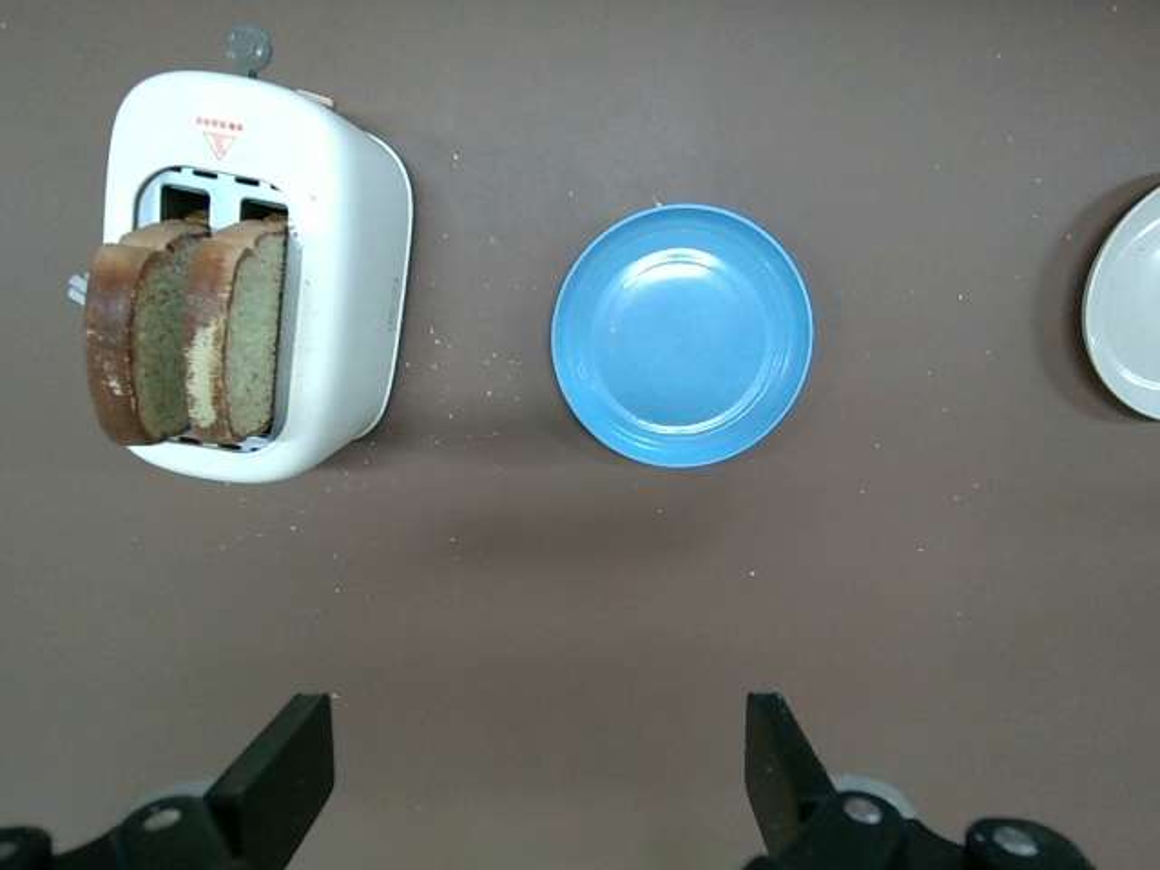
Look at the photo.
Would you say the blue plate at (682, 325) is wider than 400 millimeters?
No.

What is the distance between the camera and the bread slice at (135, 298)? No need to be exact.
About 31 centimeters.

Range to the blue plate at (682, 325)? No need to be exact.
The blue plate at (682, 325) sits about 55 centimeters away.

